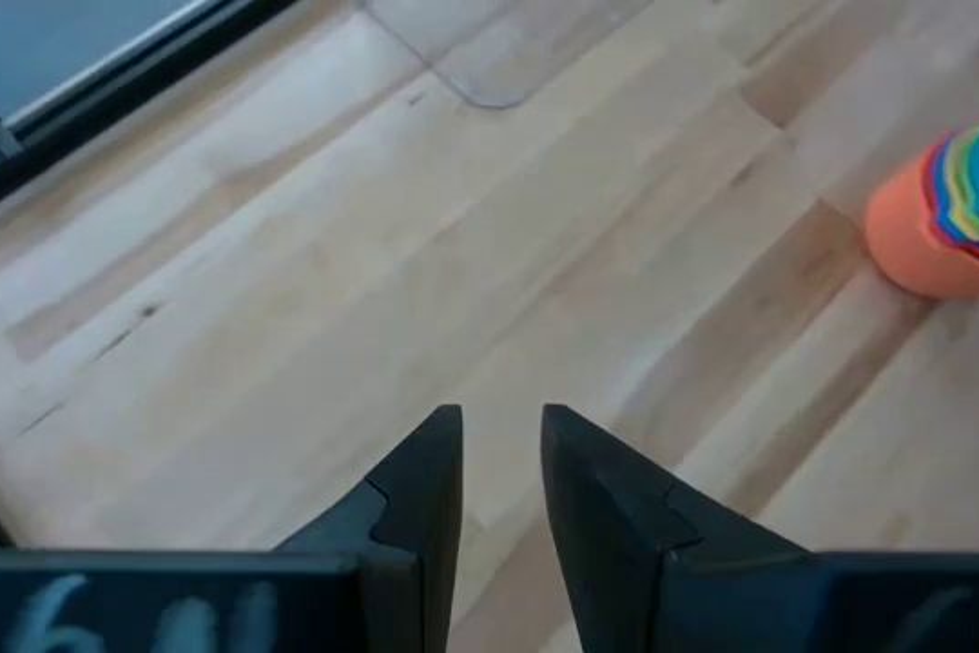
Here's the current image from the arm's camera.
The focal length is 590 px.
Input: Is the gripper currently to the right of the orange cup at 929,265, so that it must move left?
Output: Nope
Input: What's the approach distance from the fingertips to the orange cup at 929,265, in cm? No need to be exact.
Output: Around 20 cm to go.
